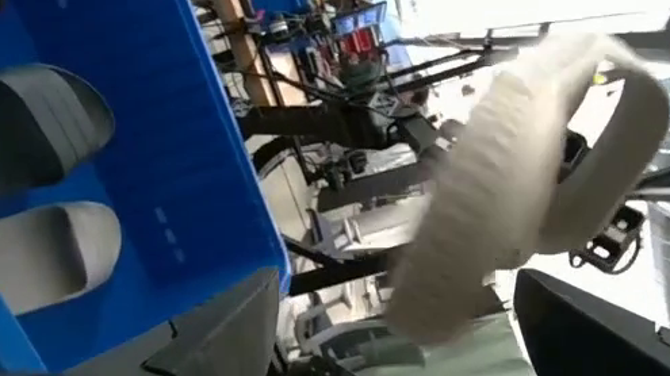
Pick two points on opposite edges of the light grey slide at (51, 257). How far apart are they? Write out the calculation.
Physical size ≈ 9.2 cm
Opposite edges: (37, 209), (63, 298)
Apparent size = √((63 - 37)² + (298 - 209)²) = 93 px
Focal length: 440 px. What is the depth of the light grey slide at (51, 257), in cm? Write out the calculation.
Depth = focal length × physical size / apparent size = 440 × 9.2 / 93 = 43.5 cm
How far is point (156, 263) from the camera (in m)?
0.601
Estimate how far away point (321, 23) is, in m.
1.887
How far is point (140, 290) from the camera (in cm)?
58.3
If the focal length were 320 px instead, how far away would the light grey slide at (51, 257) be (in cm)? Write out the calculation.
Depth = focal length × physical size / apparent size = 320 × 9.2 / 93 = 31.7 cm
